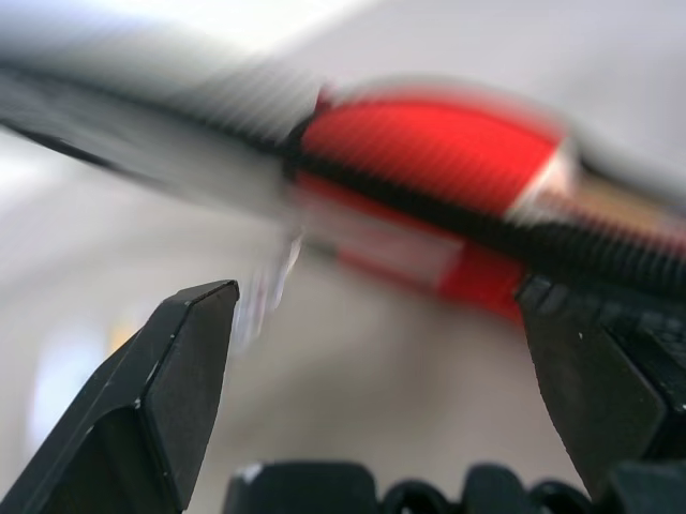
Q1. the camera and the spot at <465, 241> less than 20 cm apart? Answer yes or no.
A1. Yes.

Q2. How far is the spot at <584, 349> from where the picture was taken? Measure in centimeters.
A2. 7.6

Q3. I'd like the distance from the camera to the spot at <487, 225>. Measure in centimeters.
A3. 8.0

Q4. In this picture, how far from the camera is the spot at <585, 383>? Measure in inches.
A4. 2.9

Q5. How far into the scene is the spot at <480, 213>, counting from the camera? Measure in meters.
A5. 0.081

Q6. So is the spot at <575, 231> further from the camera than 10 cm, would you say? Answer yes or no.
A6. No.

